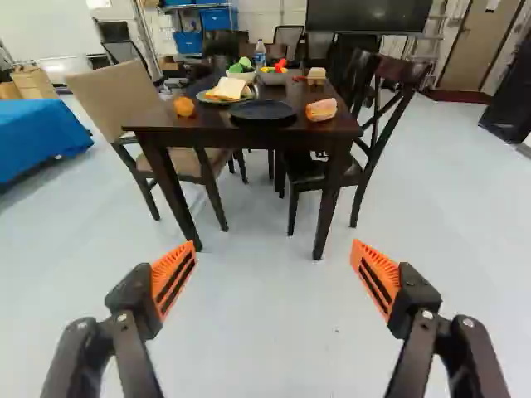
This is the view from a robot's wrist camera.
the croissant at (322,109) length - 10.7 centimeters
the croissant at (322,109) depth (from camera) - 63.3 centimeters
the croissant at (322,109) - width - 6.1 centimeters
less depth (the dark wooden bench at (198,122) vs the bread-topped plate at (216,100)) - the dark wooden bench
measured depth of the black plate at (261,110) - 75.0 centimeters
